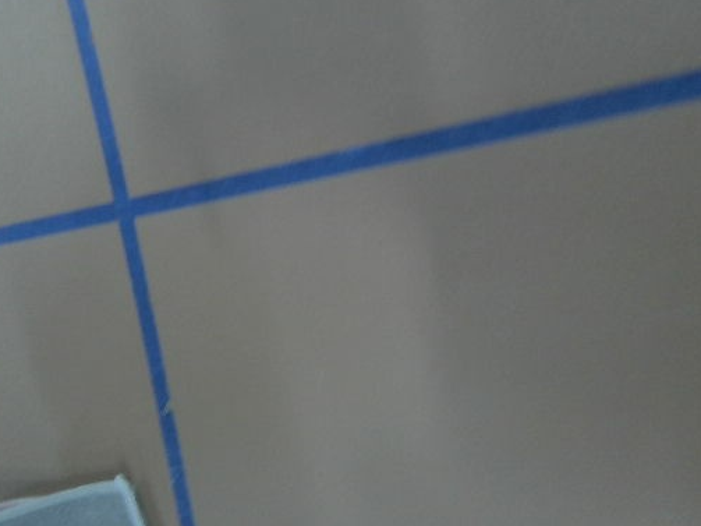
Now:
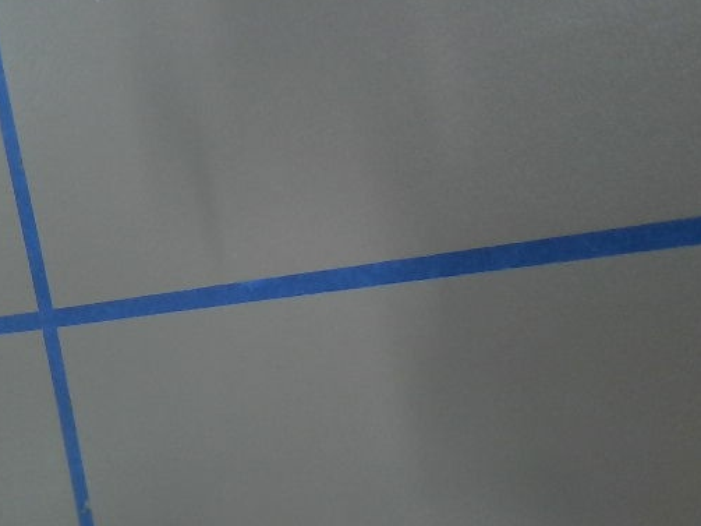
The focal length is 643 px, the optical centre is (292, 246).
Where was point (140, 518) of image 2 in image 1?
[223, 415]
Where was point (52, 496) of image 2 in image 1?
[130, 395]
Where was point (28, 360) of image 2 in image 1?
[104, 257]
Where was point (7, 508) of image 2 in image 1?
[84, 409]
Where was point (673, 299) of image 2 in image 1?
out of view
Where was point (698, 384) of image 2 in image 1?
out of view
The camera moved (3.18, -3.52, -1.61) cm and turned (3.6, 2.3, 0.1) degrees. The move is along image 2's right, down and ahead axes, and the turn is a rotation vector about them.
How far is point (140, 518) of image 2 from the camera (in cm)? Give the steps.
In image 1: (223, 415)
Lens distortion: small
Corrected for the turn = (223, 415) rotated by (-3.6, -2.3, -0.1) degrees = (196, 460)
Shift in y = 460 - 518 = -58 px
Pixels from centre = 460 - 246 = 214 px
Depth = (focal length * move down - pixels from centre * move ahead) / shift = (643 * (-3.52) - 214 * (-1.61)) / (-58) = (-2263.36 - (-344.54)) / (-58) = -1918.82 / (-58) = 33.1 cm
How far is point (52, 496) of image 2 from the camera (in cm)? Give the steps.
In image 1: (130, 395)
Lens distortion: small
Corrected for the turn = (130, 395) rotated by (-3.6, -2.3, -0.1) degrees = (100, 441)
Shift in y = 441 - 496 = -55 px
Pixels from centre = 441 - 246 = 195 px
Depth = (focal length * move down - pixels from centre * move ahead) / shift = (643 * (-3.52) - 195 * (-1.61)) / (-55) = (-2263.36 - (-313.95)) / (-55) = -1949.41 / (-55) = 35.4 cm
